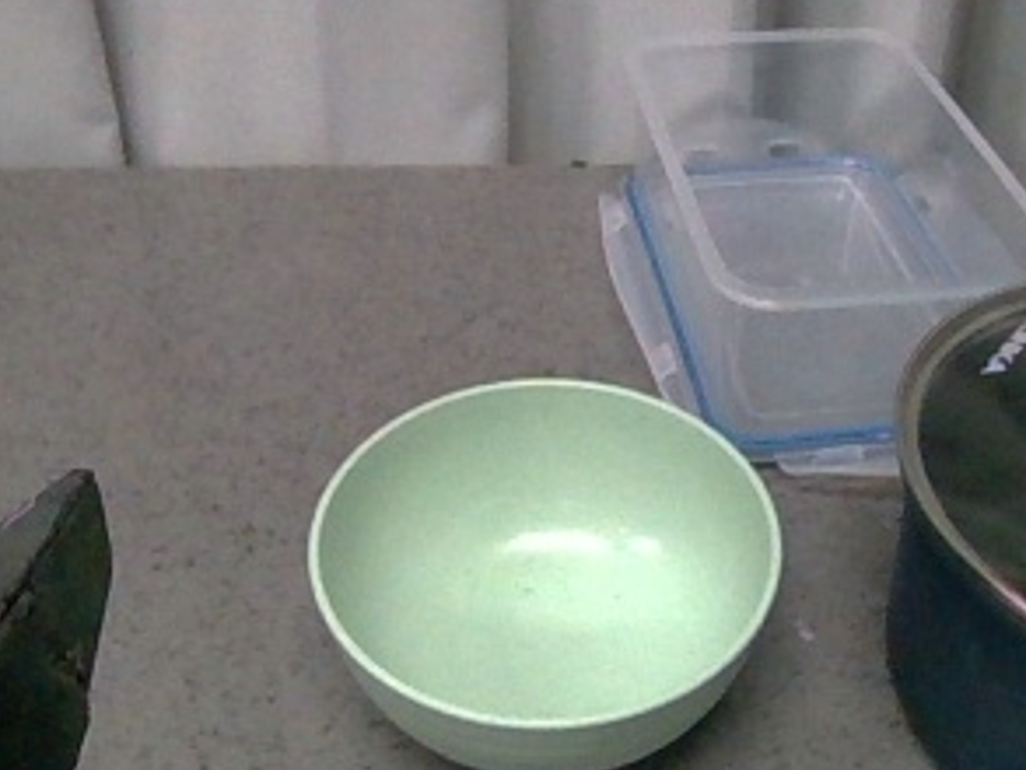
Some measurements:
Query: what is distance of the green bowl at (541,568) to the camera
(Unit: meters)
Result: Approximately 0.447 m
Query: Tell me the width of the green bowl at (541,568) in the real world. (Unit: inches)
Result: Approximately 5.1 in
